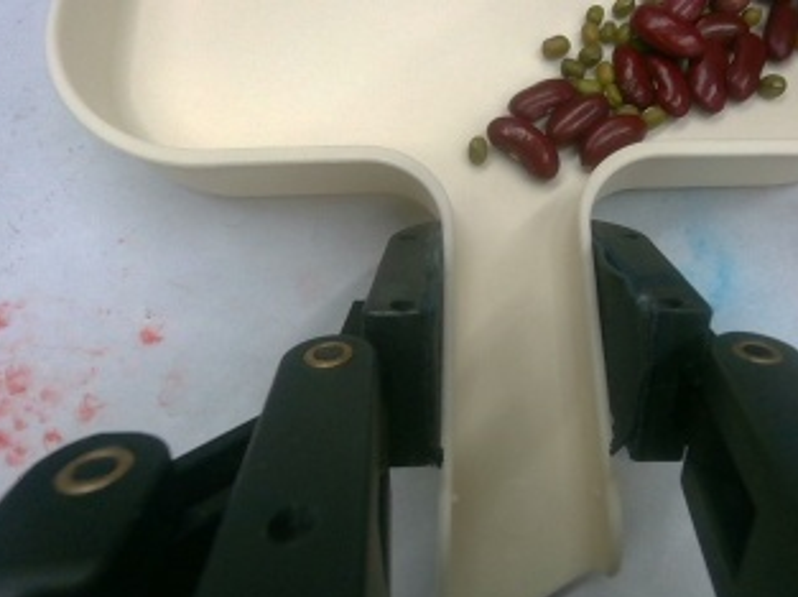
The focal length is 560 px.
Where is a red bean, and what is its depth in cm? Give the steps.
Location: (516, 136)
Opposite edges: (498, 119), (554, 175)
Size in the image = √((554 - 498)² + (175 - 119)²) = 79 px
True size ≈ 1.5 cm
Depth = focal length × true size / size in the image = 560 × 1.5 / 79 = 10.6 cm
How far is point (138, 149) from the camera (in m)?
0.09
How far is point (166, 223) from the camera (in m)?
0.12
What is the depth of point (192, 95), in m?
0.11
